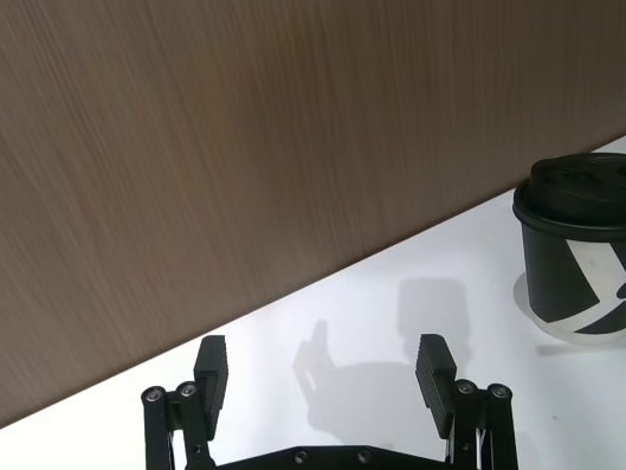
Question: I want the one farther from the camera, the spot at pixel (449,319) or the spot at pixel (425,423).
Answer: The spot at pixel (449,319).

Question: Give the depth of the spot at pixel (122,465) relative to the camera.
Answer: ~28 centimetres.

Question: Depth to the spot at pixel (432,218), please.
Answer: ~48 centimetres.

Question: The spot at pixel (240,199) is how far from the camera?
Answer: ~37 centimetres.

